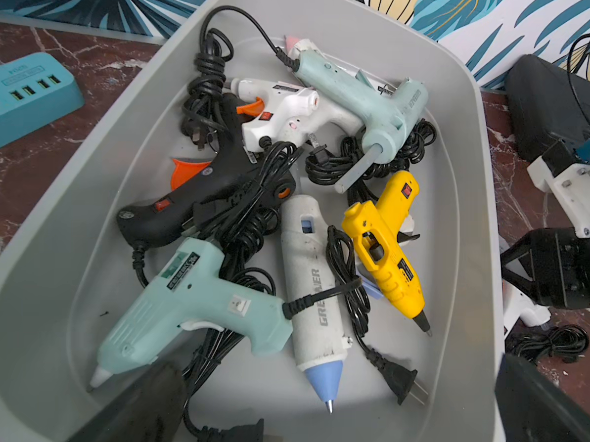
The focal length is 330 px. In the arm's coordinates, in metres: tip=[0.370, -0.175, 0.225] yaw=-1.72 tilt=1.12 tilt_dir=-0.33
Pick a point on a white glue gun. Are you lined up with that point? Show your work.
White glue gun: at (295, 114)
Spot straight below the gripper: (248, 411)
Error right in the picture ≈ 0.006 m
Error up in the picture ≈ 0.245 m
Picture right, in the arm's axes = (cos(yaw), sin(yaw)) = (cos(-1.72), sin(-1.72)) = (-0.149, -0.989)
Picture up, in the arm's axes = (-sin(yaw), cos(yaw)) = (0.989, -0.149)
Move = error right × picture right + error up × picture up = 0.006 × (-0.149, -0.989) + 0.245 × (0.989, -0.149) = (0.241, -0.042) m
New position = tip + move = (0.370, -0.175) + (0.241, -0.042) = (0.611, -0.217) m
Length of the move = √(0.241² + (-0.042)²) = 0.245 m
Lined up (within 0.02 m)? 0.245 ≥ 0.02, so no
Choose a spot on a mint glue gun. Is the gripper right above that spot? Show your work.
Mint glue gun: at (186, 299)
Spot straight below the gripper: (248, 411)
Error right in the picture ≈ -0.056 m
Error up in the picture ≈ 0.058 m
Picture right, in the arm's axes = (cos(yaw), sin(yaw)) = (cos(-1.72), sin(-1.72)) = (-0.149, -0.989)
Picture up, in the arm's axes = (-sin(yaw), cos(yaw)) = (0.989, -0.149)
Move = error right × picture right + error up × picture up = -0.056 × (-0.149, -0.989) + 0.058 × (0.989, -0.149) = (0.066, 0.047) m
New position = tip + move = (0.370, -0.175) + (0.066, 0.047) = (0.436, -0.128) m
Length of the move = √(0.066² + 0.047²) = 0.081 m
Lined up (within 0.02 m)? 0.081 ≥ 0.02, so no
